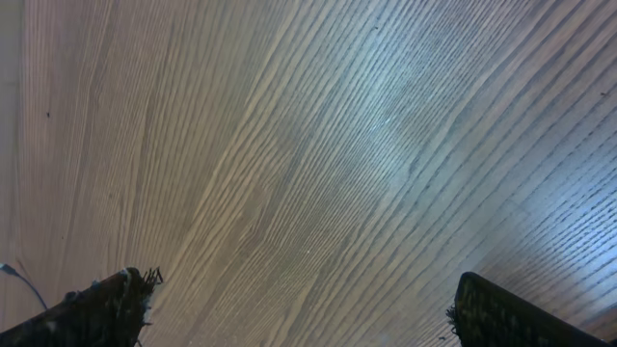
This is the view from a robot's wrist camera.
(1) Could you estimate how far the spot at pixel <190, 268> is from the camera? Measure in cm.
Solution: Around 43.1 cm.
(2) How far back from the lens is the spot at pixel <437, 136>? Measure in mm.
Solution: 255 mm or so.
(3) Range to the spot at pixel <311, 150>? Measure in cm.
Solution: It's roughly 30.5 cm from the lens.
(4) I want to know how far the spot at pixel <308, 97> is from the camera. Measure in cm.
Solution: Estimated at 29.2 cm.
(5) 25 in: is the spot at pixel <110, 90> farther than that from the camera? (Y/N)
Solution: N
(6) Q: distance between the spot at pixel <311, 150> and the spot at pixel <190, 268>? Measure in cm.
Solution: About 25.8 cm apart.
